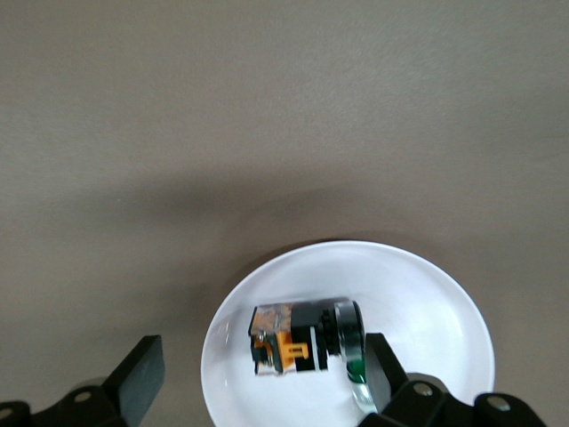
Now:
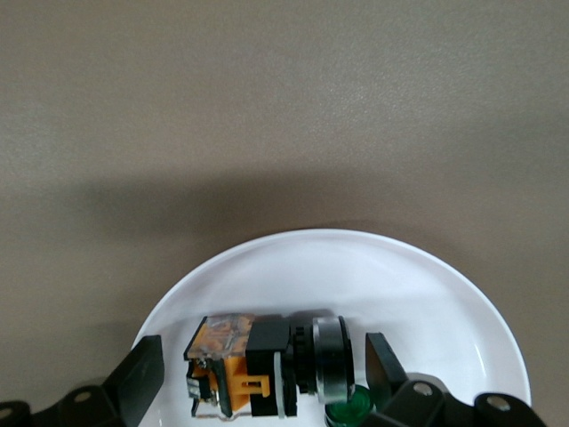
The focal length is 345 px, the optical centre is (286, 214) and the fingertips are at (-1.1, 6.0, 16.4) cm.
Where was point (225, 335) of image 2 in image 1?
[273, 318]
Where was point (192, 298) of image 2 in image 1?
[245, 295]
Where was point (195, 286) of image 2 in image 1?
[248, 286]
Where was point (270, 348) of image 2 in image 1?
[307, 324]
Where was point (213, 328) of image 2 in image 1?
[263, 314]
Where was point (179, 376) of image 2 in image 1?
[239, 350]
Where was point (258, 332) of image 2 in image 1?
[297, 314]
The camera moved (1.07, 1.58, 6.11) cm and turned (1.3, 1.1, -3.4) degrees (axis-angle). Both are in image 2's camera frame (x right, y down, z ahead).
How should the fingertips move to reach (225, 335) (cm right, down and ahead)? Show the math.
Match in image 1: (273, 318)
Lens distortion: small
Corrected for the turn = (273, 318) rotated by (-1.3, -1.1, 3.4) degrees = (260, 326)
Parallax in x = 260 - 225 = 35 px
Pixels from centre = 260 - 286 = -26 px
Depth = (focal length * move right - pixels from centre * move ahead) / parallax = (345 * 1.07 - (-26) * 6.11) / 35 = (369.15 - (-158.86)) / 35 = 528.01 / 35 = 15.1 cm
Right of the camera = (x - centre x) * depth / focal length = (225 - 286) * 15.1 / 345 = -2.7 cm
Down from the camera = (y - centre y) * depth / focal length = (335 - 214) * 15.1 / 345 = 5.3 cm
Offset = (right, down, depth) - fingertips = (-2.7, 5.3, 15.1) - (-1.1, 6.0, 16.4) = (-1.6, -0.7, -1.3) cm
Would the fingertips close on that exact spot? yes
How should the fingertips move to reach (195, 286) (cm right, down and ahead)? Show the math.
Match in image 1: (248, 286)
Lens distortion: small
Corrected for the turn = (248, 286) rotated by (-1.3, -1.1, 3.4) degrees = (237, 292)
Parallax in x = 237 - 195 = 42 px
Pixels from centre = 237 - 286 = -49 px
Depth = (focal length * move right - pixels from centre * move ahead) / parallax = (345 * 1.07 - (-49) * 6.11) / 42 = (369.15 - (-299.39)) / 42 = 668.54 / 42 = 15.9 cm
Right of the camera = (x - centre x) * depth / focal length = (195 - 286) * 15.9 / 345 = -4.2 cm
Down from the camera = (y - centre y) * depth / focal length = (286 - 214) * 15.9 / 345 = 3.3 cm
Offset = (right, down, depth) - fingertips = (-4.2, 3.3, 15.9) - (-1.1, 6.0, 16.4) = (-3.1, -2.7, -0.5) cm
Would the fingertips close on that exact spot? no
